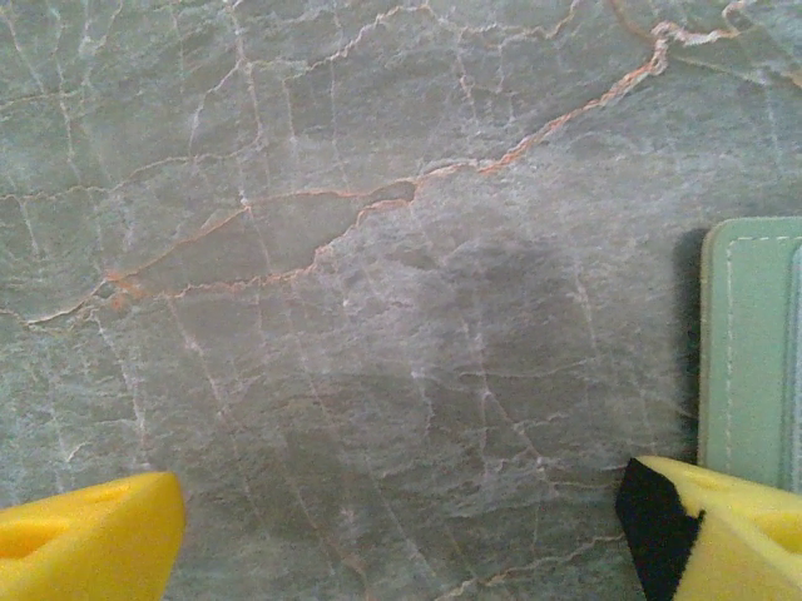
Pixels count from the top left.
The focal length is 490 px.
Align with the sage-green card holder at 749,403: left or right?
Right, no doubt.

